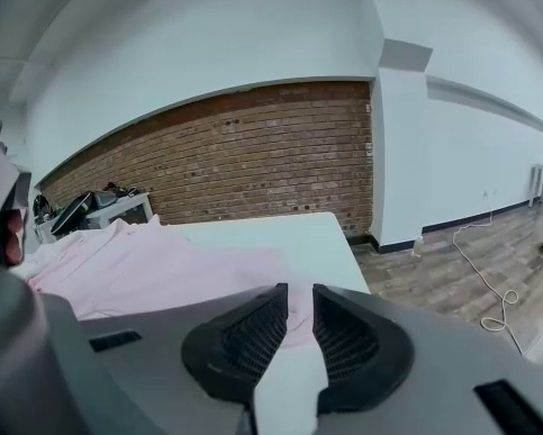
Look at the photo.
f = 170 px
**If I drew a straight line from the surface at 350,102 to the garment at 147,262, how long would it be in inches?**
58.6

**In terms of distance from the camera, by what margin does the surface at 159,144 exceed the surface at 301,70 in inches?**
17.1

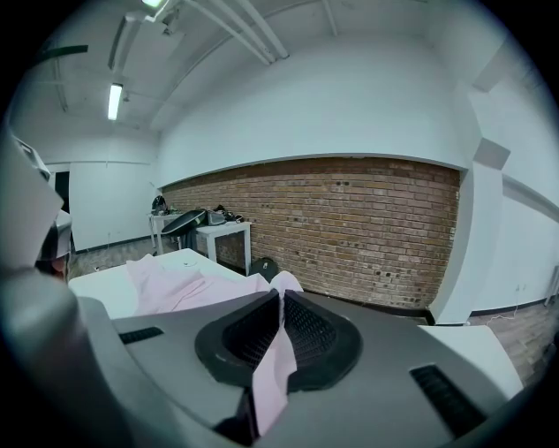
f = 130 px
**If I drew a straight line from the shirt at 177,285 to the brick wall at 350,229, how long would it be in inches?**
47.7

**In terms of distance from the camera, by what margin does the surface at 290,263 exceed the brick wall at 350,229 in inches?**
12.5

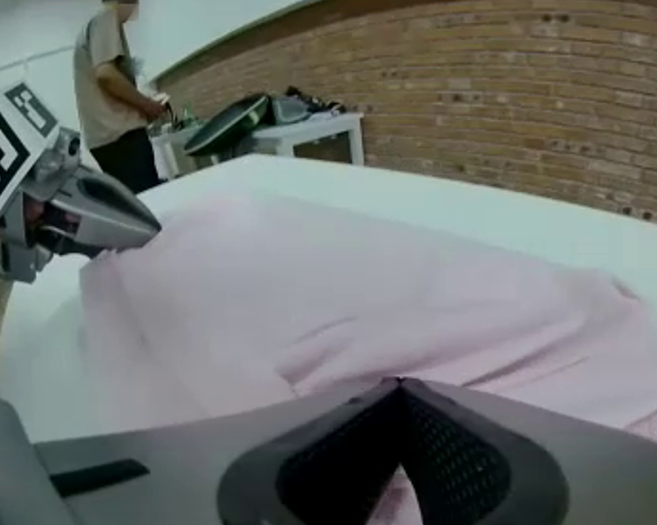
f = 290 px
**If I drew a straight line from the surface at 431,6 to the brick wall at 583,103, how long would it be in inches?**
31.7

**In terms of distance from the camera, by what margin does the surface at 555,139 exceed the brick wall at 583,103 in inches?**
6.0

